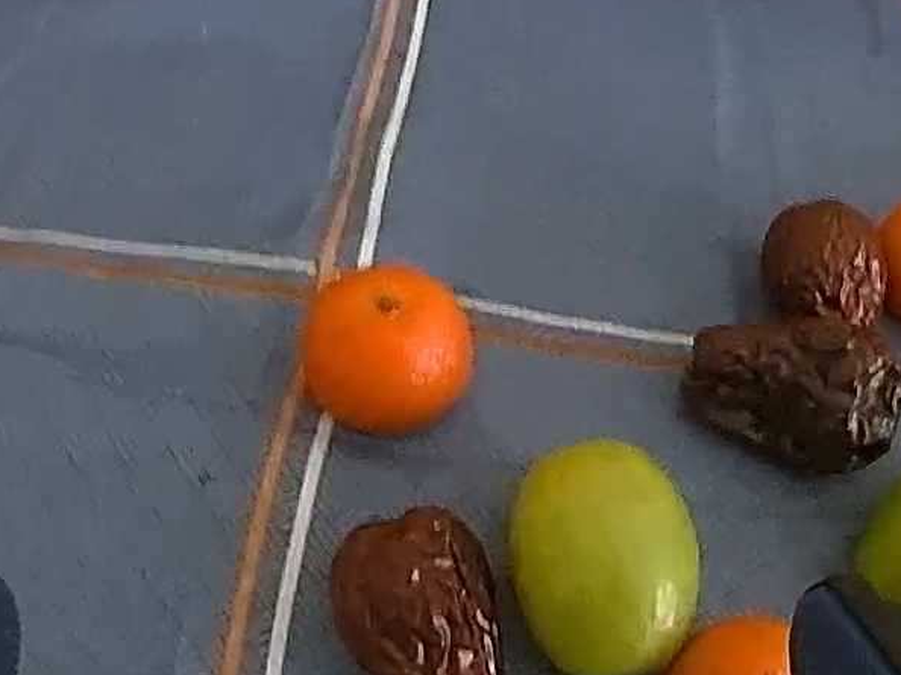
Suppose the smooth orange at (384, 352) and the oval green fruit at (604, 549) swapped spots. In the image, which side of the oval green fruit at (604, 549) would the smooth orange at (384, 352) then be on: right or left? right
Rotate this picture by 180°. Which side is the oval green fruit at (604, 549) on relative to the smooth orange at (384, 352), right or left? left
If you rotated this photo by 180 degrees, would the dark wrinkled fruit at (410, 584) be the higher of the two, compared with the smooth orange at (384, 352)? yes
